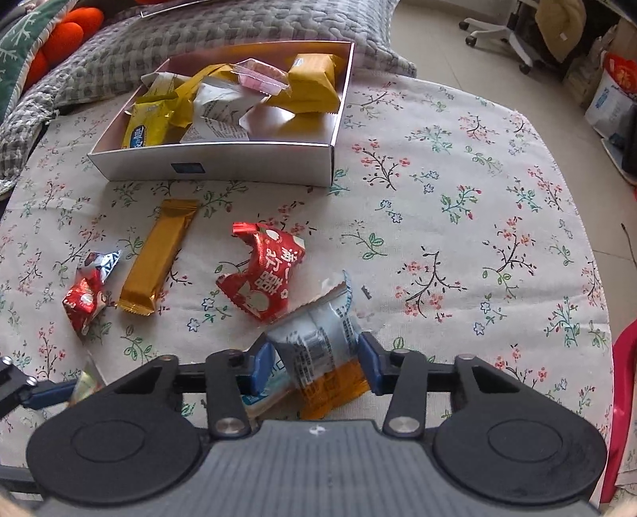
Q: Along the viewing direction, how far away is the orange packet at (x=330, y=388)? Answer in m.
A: About 0.139 m.
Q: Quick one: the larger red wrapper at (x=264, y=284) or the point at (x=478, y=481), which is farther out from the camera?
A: It would be the larger red wrapper at (x=264, y=284).
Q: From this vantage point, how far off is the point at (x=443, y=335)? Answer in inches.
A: It's roughly 7.2 in from the lens.
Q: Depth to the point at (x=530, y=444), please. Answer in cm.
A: 4.2 cm from the camera.
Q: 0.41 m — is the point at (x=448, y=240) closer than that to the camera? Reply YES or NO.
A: YES
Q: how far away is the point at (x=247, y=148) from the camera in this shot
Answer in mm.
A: Looks like 199 mm.
